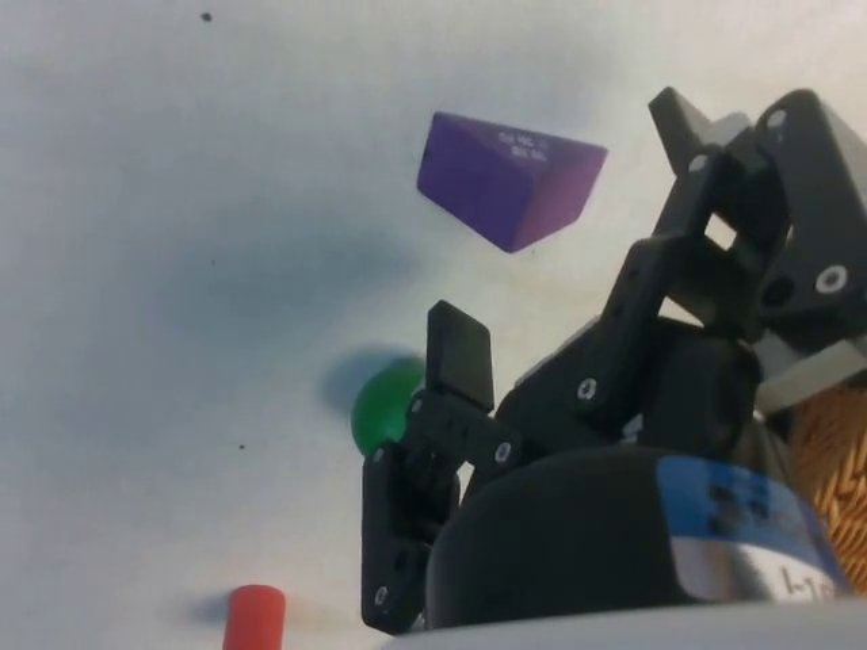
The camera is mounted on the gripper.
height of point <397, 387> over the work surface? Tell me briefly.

Point <397, 387> is 2.4 cm above the work surface.

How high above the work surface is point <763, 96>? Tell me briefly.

Relative to the work surface, the height of point <763, 96> is 0.0 cm.

